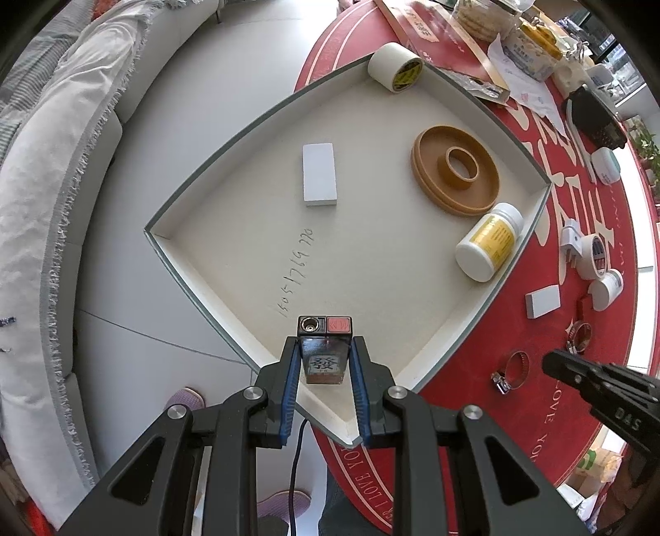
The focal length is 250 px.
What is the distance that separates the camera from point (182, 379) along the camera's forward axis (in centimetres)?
59.2

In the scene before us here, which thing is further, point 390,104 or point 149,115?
point 149,115

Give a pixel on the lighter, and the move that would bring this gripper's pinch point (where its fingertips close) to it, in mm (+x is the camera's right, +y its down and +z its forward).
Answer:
[324,351], offset (0, -2, -14)

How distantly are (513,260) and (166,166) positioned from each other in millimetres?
876

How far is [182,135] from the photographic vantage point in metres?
0.641

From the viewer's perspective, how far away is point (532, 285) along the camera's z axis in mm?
182

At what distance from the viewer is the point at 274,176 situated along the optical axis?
182 millimetres

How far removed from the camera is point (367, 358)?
0.100 metres

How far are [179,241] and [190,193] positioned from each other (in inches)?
1.62

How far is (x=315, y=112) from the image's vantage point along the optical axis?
0.610 feet

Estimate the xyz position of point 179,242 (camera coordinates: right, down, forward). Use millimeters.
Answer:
(-115, -31, 178)

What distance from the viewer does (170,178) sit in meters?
0.630

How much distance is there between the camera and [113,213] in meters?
0.619

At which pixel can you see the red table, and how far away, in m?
(453, 388), 0.175 m

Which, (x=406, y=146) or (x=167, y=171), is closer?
(x=406, y=146)

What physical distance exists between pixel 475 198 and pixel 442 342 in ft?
0.402

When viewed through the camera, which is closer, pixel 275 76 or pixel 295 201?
pixel 295 201

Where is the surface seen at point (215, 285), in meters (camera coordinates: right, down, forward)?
(-0.080, 0.003, 0.176)

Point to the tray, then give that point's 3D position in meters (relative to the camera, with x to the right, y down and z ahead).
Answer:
(256, 230), at (-0.050, -0.037, 0.179)

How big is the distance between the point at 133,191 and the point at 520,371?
101.2cm
